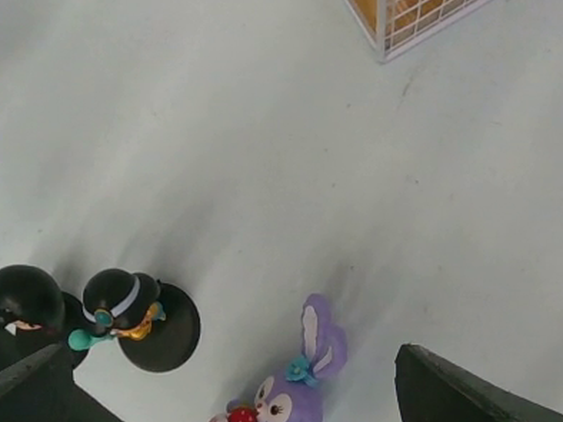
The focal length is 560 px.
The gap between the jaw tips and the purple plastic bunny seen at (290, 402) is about 104 mm.
